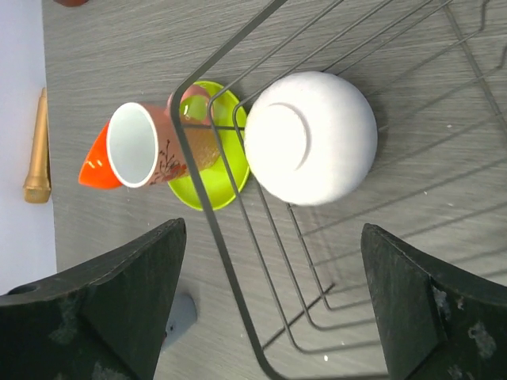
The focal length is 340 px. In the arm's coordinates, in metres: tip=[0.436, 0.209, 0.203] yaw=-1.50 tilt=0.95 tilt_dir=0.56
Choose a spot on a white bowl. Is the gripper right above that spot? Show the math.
White bowl: at (311, 134)
Where the gripper would land: (390, 197)
Offset right in the image ~ -0.034 m
Offset up in the image ~ 0.050 m
Image right, in the arm's axes = (cos(yaw), sin(yaw)) = (cos(-1.50), sin(-1.50)) = (0.071, -0.997)
Image up, in the arm's axes = (-sin(yaw), cos(yaw)) = (0.997, 0.071)
Move = offset right * image right + offset up * image up = -0.034 * (0.071, -0.997) + 0.050 * (0.997, 0.071) = (0.047, 0.037) m
New position = tip + move = (0.436, 0.209) + (0.047, 0.037) = (0.483, 0.246) m
Length of the move = sqrt(0.047**2 + 0.037**2) = 0.060 m
Lined up (within 0.02 m)? 0.060 >= 0.02, so no
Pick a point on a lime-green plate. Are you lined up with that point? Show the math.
Lime-green plate: at (213, 176)
Where the gripper would land: (390, 197)
Offset right in the image ~ -0.211 m
Offset up in the image ~ 0.014 m
Image right, in the arm's axes = (cos(yaw), sin(yaw)) = (cos(-1.50), sin(-1.50)) = (0.071, -0.997)
Image up, in the arm's axes = (-sin(yaw), cos(yaw)) = (0.997, 0.071)
Move = offset right * image right + offset up * image up = -0.211 * (0.071, -0.997) + 0.014 * (0.997, 0.071) = (-0.001, 0.211) m
New position = tip + move = (0.436, 0.209) + (-0.001, 0.211) = (0.435, 0.420) m
Length of the move = sqrt((-0.001)**2 + 0.211**2) = 0.211 m
Lined up (within 0.02 m)? 0.211 >= 0.02, so no
